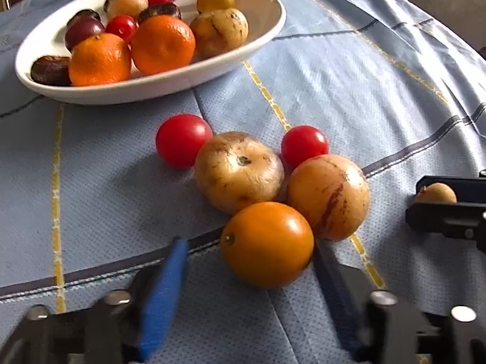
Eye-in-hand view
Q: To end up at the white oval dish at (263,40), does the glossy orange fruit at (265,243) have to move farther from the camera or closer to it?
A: farther
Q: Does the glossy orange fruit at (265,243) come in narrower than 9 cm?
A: Yes
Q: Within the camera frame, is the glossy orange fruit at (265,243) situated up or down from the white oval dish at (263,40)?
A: down
